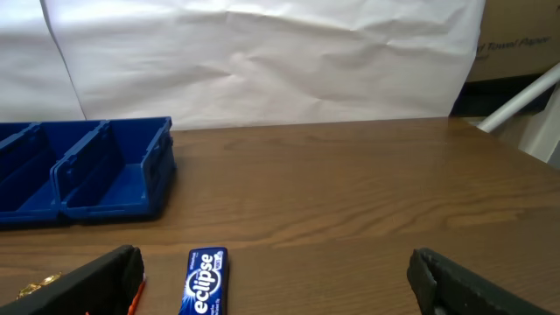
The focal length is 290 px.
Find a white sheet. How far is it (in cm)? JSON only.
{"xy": [263, 61], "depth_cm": 55.8}
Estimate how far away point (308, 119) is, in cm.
63.8
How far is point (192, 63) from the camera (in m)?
0.538
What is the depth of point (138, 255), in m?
0.095
